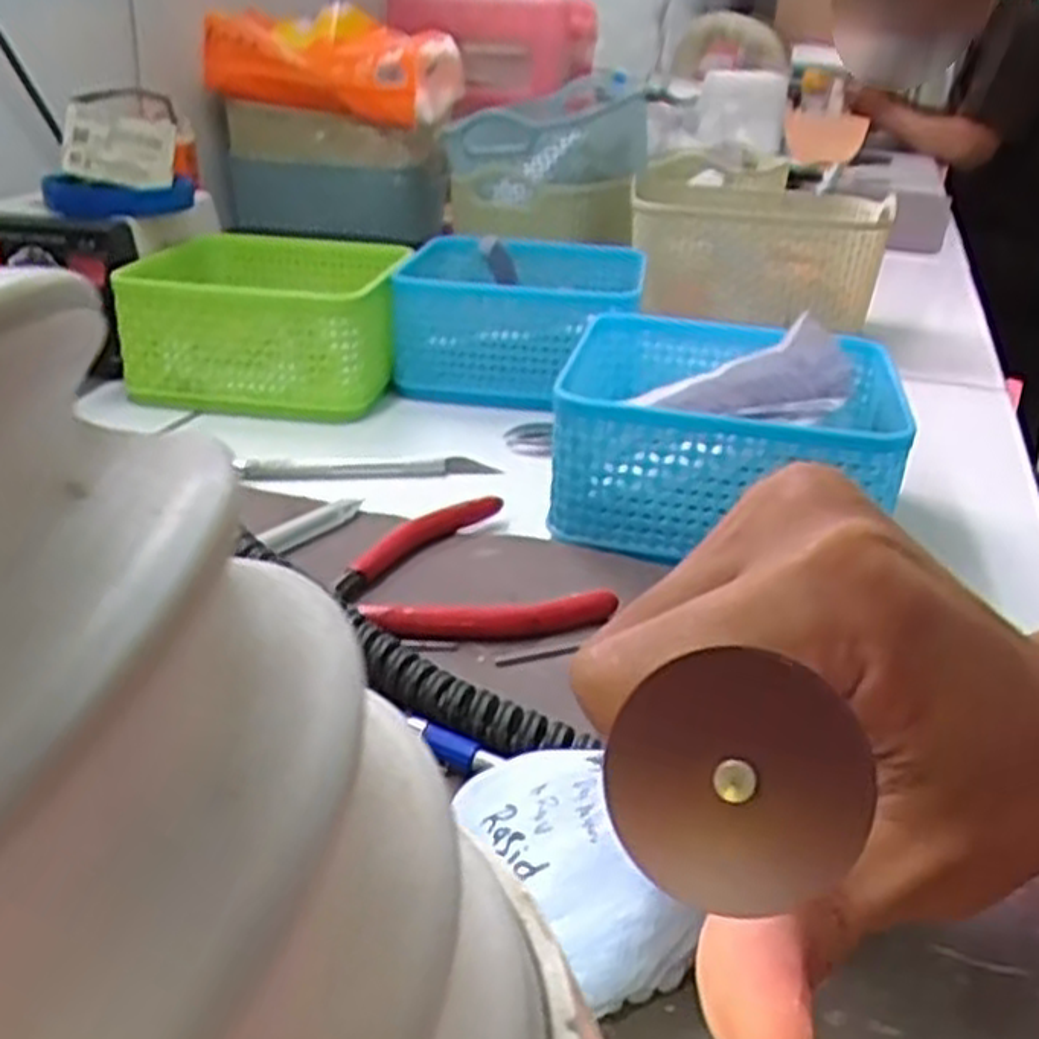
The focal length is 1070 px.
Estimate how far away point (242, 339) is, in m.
0.535
